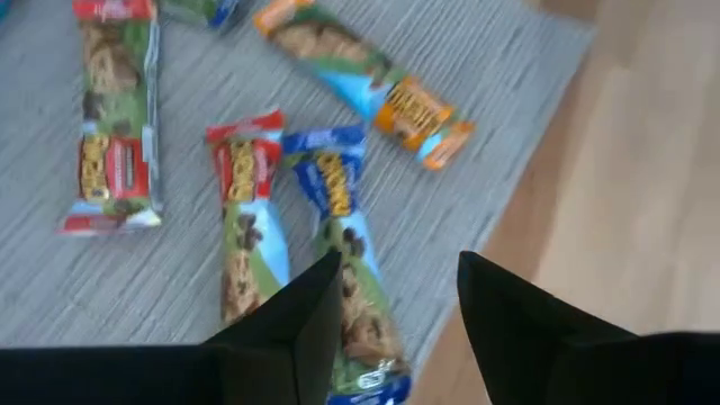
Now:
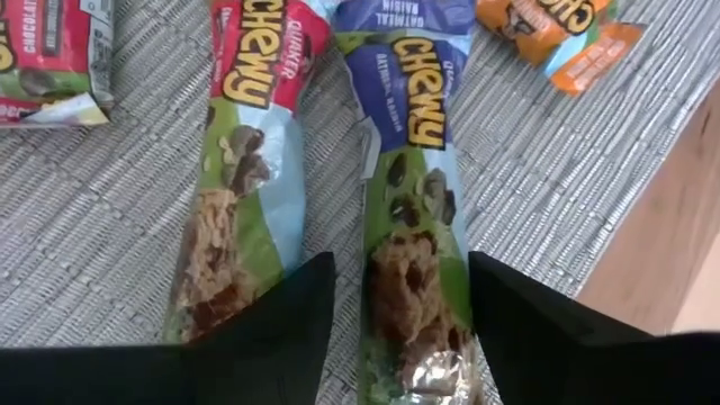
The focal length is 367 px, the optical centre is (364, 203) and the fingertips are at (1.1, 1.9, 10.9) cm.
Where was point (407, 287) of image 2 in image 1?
[343, 297]
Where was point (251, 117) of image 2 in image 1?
[247, 208]
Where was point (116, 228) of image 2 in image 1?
[167, 286]
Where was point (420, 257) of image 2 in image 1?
[347, 278]
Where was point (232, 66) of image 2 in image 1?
[230, 183]
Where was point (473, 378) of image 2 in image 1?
[393, 346]
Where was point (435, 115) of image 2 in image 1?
[344, 197]
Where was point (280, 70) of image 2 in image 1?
[257, 178]
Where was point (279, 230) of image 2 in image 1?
[275, 266]
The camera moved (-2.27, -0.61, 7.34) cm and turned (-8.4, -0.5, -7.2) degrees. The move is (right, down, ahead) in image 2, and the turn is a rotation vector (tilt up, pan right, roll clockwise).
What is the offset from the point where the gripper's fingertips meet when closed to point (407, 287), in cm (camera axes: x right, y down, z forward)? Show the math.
Match in image 1: (343, 297)
Lens distortion: small
Corrected for the turn = (343, 297) rotated by (8.4, 0.5, 7.2) degrees = (339, 238)
Disparity in x = 339 - 407 = -68 px
Pixels from centre = 339 - 364 = -25 px
Depth = (focal length * move right - pixels from centre * move ahead) / disparity = (367 * (-2.27) - (-25) * 7.34) / (-68) = (-833.09 - (-183.5)) / (-68) = -649.59 / (-68) = 9.6 cm
Right of the camera = (x - centre x) * depth / focal length = (407 - 364) * 9.6 / 367 = 1.1 cm
Down from the camera = (y - centre y) * depth / focal length = (287 - 203) * 9.6 / 367 = 2.2 cm
From the fingertips = (right, down, depth) - fingertips = (1.1, 2.2, 9.6) - (1.1, 1.9, 10.9) = (0.0, 0.3, -1.3) cm
Between the fingers? yes
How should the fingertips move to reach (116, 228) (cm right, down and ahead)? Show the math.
Match in image 1: (167, 286)
Lens distortion: small
Corrected for the turn = (167, 286) rotated by (8.4, 0.5, 7.2) degrees = (169, 206)
Disparity in x = 169 - 116 = 53 px
Pixels from centre = 169 - 364 = -195 px
Depth = (focal length * move right - pixels from centre * move ahead) / disparity = (367 * (-2.27) - (-195) * 7.34) / 53 = (-833.09 - (-1431.3)) / 53 = 598.21 / 53 = 11.3 cm
Right of the camera = (x - centre x) * depth / focal length = (116 - 364) * 11.3 / 367 = -7.6 cm
Down from the camera = (y - centre y) * depth / focal length = (228 - 203) * 11.3 / 367 = 0.8 cm
From the fingertips = (right, down, depth) - fingertips = (-7.6, 0.8, 11.3) - (1.1, 1.9, 10.9) = (-8.7, -1.1, 0.4) cm
Between the fingers? no
